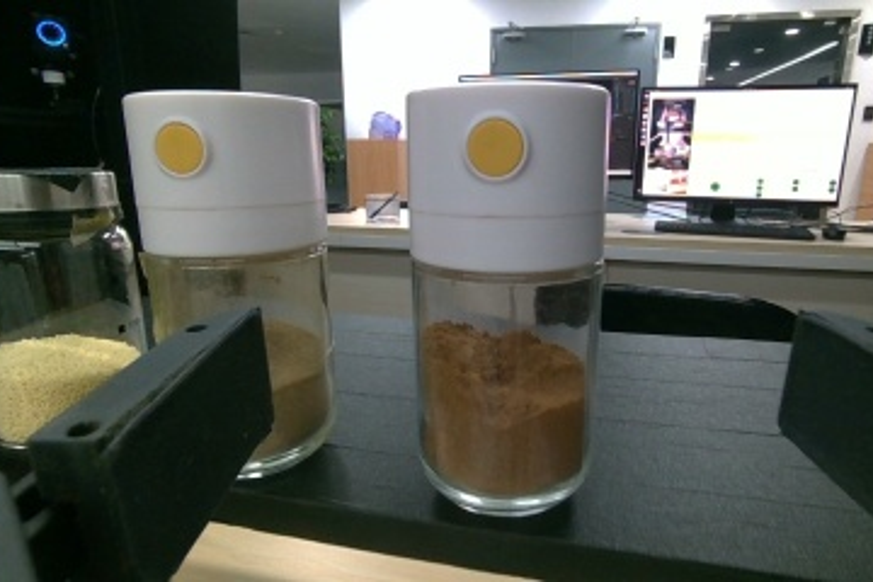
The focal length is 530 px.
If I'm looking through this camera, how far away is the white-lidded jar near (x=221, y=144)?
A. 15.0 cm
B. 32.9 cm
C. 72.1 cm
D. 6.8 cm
A
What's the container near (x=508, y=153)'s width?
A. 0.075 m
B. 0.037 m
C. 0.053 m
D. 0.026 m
C
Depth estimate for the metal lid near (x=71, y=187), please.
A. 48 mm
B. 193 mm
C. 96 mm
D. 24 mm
B
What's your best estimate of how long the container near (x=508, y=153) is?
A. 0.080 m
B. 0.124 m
B
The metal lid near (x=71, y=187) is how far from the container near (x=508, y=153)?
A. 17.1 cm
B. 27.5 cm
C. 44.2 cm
A
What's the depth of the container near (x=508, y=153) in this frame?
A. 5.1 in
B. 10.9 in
A
